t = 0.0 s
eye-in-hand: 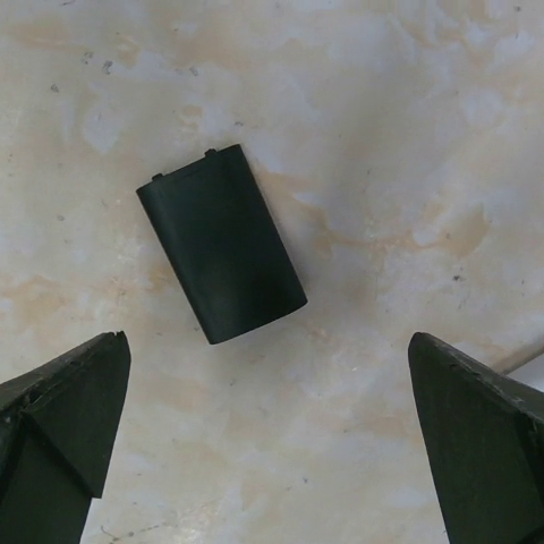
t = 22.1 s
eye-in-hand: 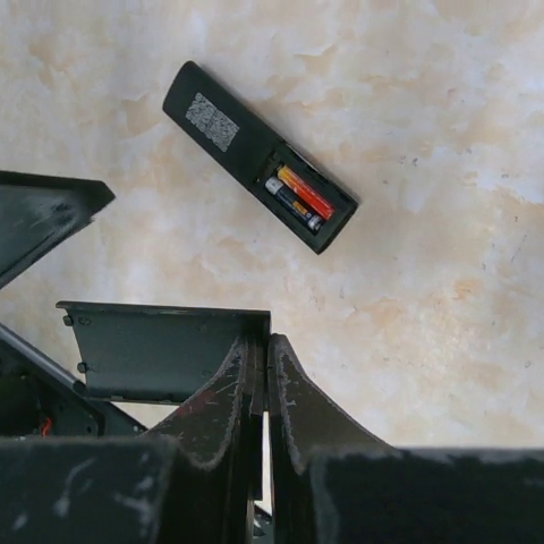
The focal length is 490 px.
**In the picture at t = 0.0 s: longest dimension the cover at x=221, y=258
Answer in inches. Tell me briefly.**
The maximum extent of the cover at x=221, y=258 is roughly 2.4 inches.

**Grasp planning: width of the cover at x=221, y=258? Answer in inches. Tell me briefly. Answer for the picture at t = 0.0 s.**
From the image, the width of the cover at x=221, y=258 is estimated at 1.5 inches.

